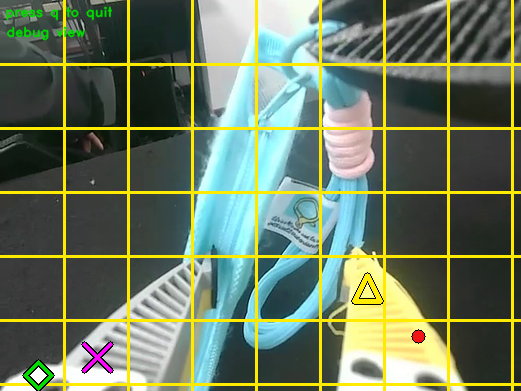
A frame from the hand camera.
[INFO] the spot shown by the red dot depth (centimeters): 8.9
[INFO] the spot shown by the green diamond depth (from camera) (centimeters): 7.0
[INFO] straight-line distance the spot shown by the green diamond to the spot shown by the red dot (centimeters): 8.2
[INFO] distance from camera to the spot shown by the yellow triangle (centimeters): 10.7
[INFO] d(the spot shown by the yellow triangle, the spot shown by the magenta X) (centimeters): 7.2
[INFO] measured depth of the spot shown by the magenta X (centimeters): 7.8
